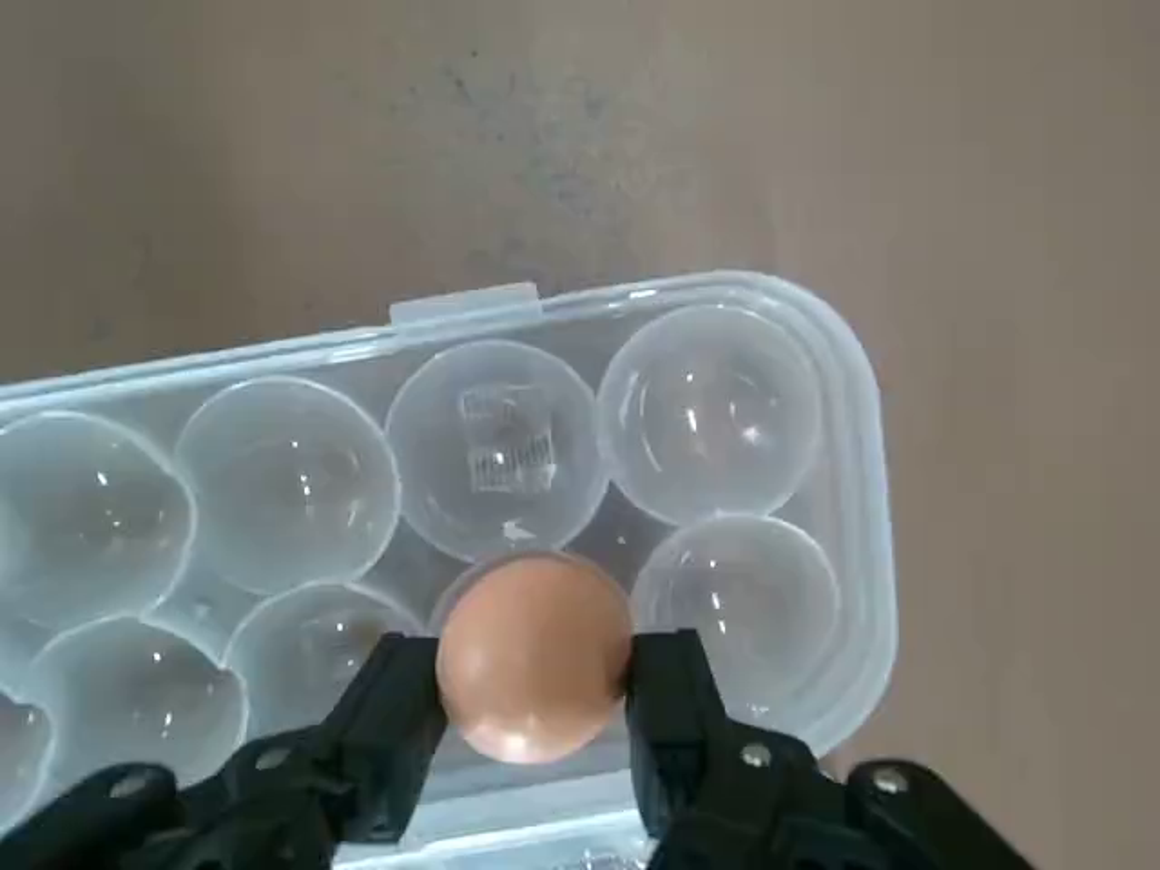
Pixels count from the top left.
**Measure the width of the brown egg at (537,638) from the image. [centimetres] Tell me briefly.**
For the brown egg at (537,638), the width is 3.4 cm.

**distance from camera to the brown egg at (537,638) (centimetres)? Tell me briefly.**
Measured from the camera, the brown egg at (537,638) is 12.4 cm away.

